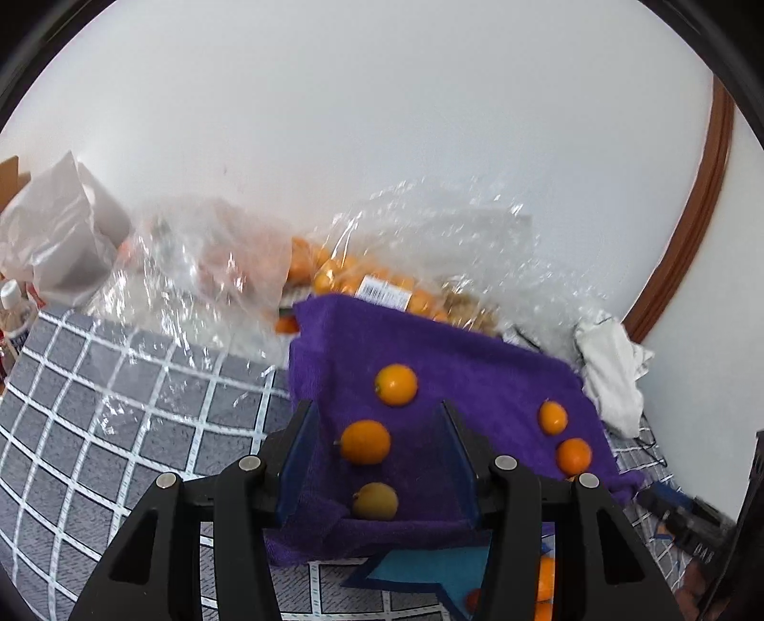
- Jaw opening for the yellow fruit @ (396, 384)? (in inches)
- approximately 1.3 inches
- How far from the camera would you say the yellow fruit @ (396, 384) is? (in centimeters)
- approximately 22.6 centimeters
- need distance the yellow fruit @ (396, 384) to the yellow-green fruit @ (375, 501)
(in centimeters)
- approximately 9.6 centimeters
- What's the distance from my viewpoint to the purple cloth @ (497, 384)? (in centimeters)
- approximately 30.9 centimeters
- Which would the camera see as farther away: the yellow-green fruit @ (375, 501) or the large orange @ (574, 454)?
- the large orange
